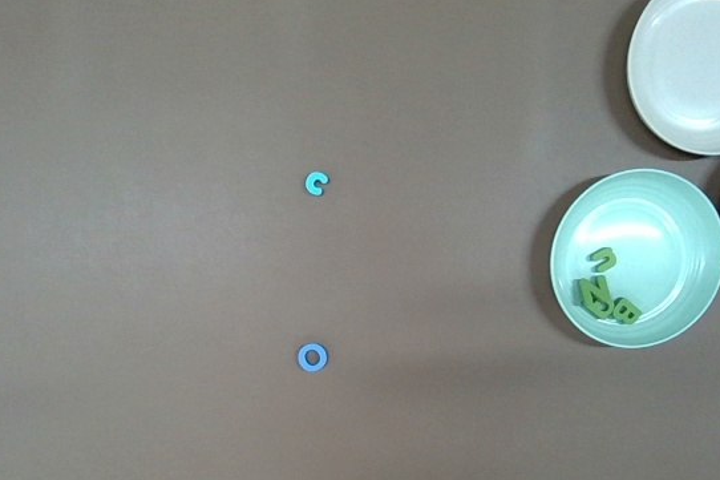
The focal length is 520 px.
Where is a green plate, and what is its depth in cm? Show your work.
Pixel: (644, 218)
Endpoints: (597, 340), (678, 177)
Apparent size = sqrt((678 - 597)**2 + (340 - 177)**2) = 182 px
Real size ~ 19.8 cm
Depth = focal length * real size / apparent size = 520 * 19.8 / 182 = 56.6 cm
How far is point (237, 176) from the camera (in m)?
0.57
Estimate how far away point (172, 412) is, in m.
0.60
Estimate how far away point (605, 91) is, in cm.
57.1
